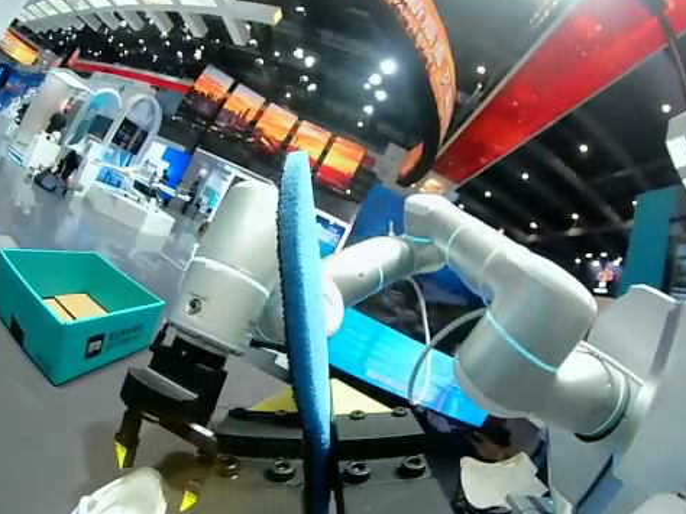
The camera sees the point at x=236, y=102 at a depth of 6.19 m.
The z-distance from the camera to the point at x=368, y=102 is 5.75 m.
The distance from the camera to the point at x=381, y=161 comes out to 6.96 m.
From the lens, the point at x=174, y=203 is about 5.87 m away.
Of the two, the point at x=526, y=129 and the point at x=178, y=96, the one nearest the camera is the point at x=526, y=129.
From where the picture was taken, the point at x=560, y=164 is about 4.56 m away.
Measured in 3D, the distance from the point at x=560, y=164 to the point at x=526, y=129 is 1.35 m.
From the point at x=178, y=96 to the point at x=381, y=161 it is 5.15 m.
